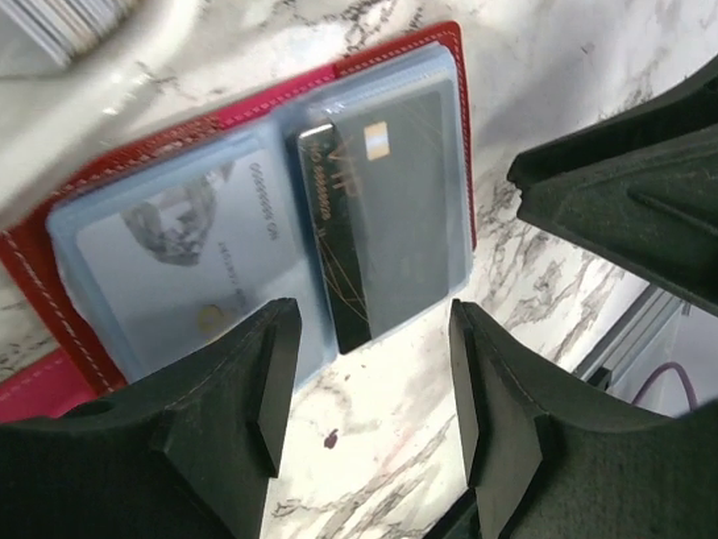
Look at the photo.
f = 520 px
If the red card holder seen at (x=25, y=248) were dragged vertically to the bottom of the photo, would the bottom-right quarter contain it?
no
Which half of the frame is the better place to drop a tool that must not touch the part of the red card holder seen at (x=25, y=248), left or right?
right
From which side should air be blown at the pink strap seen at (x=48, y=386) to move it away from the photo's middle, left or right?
right
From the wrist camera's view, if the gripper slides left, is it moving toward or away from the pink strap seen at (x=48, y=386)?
toward
